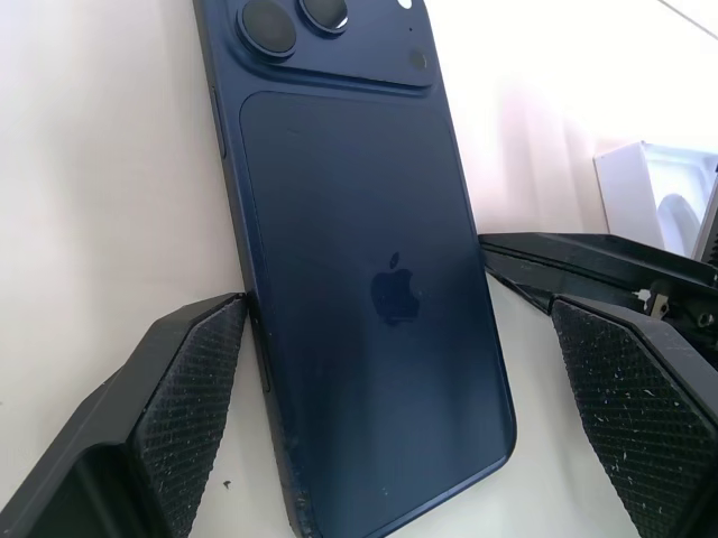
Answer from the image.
the camera and pixel (43,204) less than 5 centimetres apart?

no

What's farther from the viewpoint: pixel (561,165) or pixel (402,408)?

pixel (561,165)

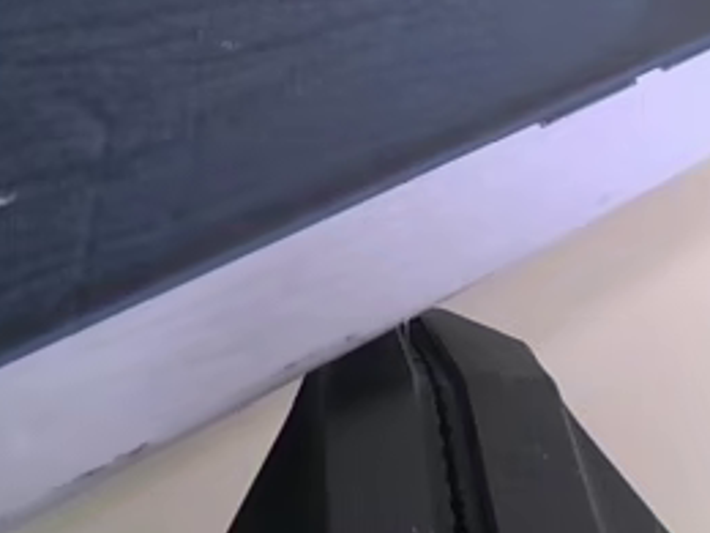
the camera and pixel (53,419) less than 13 centimetres apart?

yes

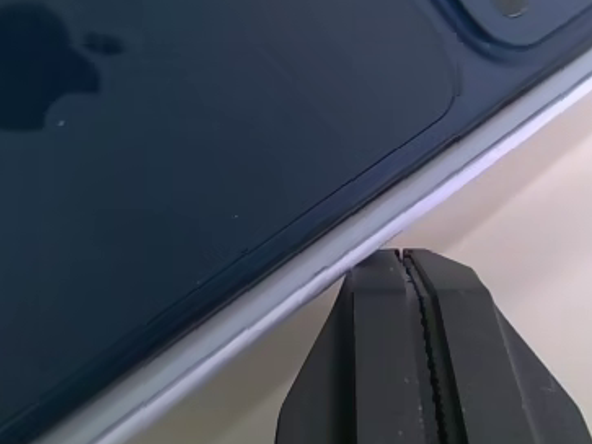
the camera and pixel (136,33) less than 7 centimetres apart?

no

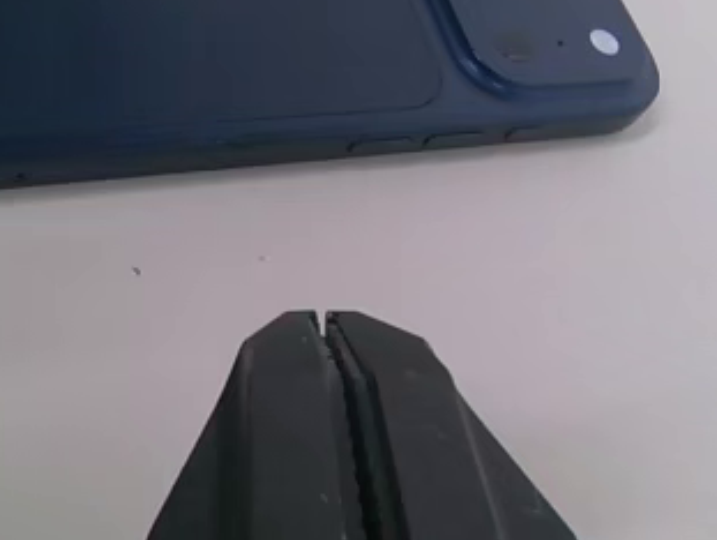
the camera and pixel (607,12) less than 10 centimetres apart?

no

